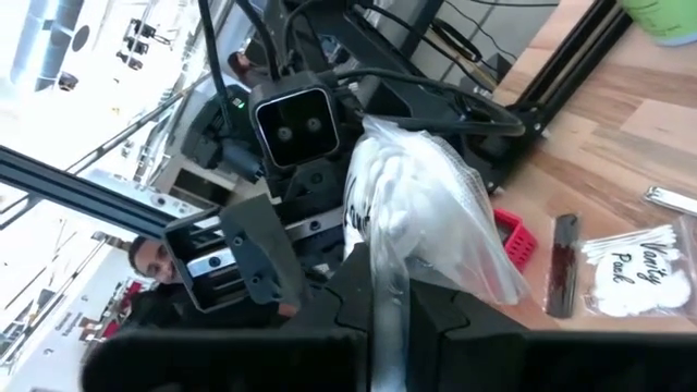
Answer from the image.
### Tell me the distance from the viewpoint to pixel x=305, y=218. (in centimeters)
21.0 cm

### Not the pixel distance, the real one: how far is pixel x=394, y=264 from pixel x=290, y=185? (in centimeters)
13.6 cm

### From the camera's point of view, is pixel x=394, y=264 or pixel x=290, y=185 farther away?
Pixel x=290, y=185

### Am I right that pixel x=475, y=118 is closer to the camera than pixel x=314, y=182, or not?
Nope

